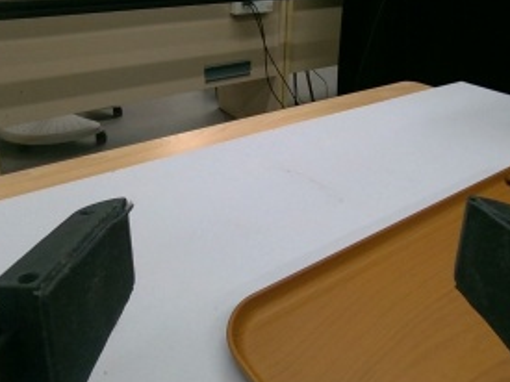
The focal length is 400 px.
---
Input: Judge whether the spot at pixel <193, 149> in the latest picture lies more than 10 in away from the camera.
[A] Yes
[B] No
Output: A
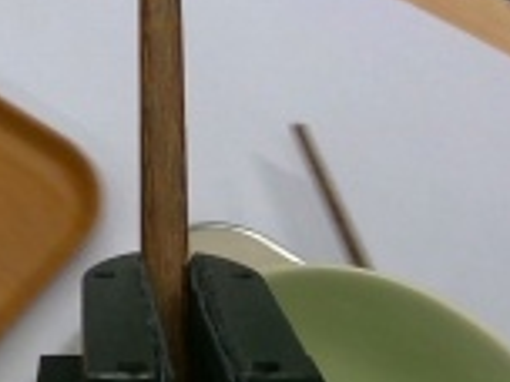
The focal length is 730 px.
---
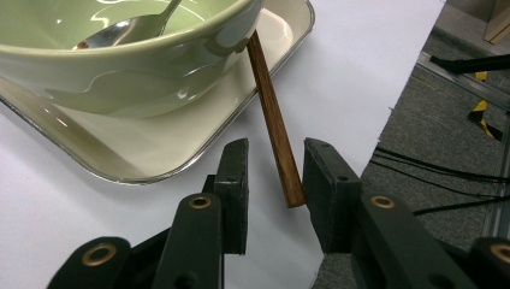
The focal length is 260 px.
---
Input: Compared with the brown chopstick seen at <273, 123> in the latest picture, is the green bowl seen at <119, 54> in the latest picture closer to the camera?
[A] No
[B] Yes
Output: B
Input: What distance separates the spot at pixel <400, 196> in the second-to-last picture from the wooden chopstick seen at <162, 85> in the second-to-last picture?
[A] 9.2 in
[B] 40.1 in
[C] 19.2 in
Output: A
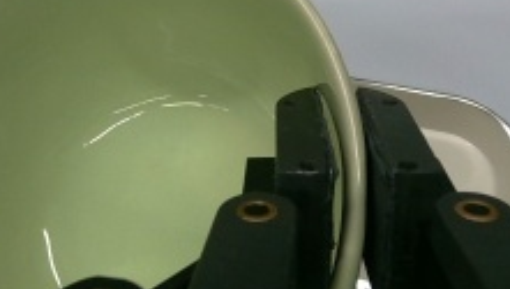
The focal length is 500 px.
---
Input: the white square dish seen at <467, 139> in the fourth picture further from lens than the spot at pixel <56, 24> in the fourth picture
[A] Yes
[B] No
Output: A
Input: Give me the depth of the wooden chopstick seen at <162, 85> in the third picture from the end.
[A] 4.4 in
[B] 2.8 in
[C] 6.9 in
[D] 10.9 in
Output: A
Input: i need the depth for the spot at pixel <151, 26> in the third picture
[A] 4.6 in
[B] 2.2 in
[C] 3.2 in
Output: A
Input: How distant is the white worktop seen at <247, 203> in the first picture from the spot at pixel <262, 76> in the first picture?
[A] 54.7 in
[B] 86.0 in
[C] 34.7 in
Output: A
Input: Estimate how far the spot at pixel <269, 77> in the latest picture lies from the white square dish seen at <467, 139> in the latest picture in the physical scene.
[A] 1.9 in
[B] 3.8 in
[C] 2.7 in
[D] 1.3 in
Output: B
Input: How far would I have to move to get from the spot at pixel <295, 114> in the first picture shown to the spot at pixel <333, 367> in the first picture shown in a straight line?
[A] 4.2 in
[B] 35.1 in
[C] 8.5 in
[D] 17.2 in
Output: D
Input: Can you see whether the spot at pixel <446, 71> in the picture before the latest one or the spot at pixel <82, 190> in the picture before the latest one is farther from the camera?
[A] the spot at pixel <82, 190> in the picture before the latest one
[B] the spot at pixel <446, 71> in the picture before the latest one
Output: B
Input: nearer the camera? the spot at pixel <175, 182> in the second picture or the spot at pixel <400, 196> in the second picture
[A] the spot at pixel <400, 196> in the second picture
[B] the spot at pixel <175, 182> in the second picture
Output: B
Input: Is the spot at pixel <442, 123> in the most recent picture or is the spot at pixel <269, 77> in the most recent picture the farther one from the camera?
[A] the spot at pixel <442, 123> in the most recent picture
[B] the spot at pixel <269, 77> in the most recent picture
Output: A
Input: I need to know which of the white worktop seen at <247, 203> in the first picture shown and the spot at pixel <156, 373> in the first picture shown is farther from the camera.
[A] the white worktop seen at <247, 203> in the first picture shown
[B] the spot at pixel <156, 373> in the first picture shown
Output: A
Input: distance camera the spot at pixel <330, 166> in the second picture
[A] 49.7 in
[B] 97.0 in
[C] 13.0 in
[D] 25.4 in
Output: C
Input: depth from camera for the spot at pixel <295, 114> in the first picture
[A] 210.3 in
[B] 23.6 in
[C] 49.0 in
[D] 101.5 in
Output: B
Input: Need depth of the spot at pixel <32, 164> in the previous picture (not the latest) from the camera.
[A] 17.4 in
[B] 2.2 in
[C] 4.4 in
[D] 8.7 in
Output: C
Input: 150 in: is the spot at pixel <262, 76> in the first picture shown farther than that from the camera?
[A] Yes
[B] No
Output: B
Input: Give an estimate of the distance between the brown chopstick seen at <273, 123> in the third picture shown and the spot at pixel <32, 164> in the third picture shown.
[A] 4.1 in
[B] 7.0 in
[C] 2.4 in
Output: A
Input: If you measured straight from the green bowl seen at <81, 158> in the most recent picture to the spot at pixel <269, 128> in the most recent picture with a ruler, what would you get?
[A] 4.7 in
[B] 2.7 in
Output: B
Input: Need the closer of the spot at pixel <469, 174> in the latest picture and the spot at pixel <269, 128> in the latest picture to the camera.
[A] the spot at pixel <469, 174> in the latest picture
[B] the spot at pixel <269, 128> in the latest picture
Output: B
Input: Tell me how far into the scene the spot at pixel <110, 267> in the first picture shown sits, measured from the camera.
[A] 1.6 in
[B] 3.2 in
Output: B
